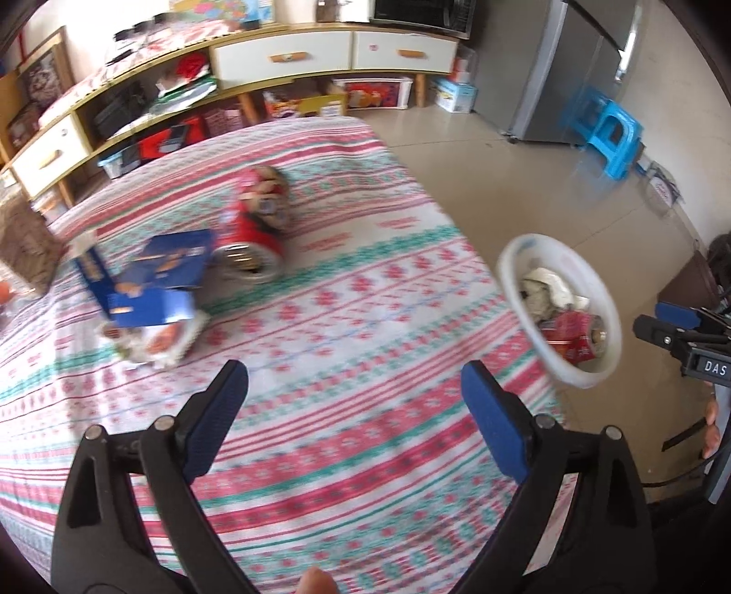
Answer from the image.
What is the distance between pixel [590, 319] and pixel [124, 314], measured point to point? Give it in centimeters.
42.3 cm
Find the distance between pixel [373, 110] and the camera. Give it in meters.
1.038 m
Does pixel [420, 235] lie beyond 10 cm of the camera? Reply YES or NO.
YES
